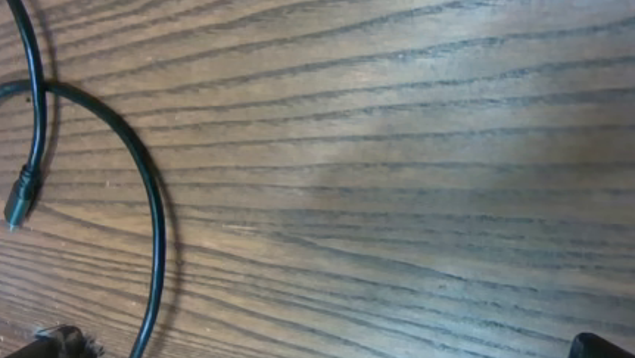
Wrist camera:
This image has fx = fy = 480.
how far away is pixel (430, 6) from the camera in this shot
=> 0.137 meters.
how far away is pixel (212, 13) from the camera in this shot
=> 0.169 meters.
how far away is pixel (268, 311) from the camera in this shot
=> 0.188 meters.
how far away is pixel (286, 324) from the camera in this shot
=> 0.186 meters.
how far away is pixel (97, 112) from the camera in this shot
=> 0.199 meters.
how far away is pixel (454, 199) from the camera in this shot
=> 0.147 meters.
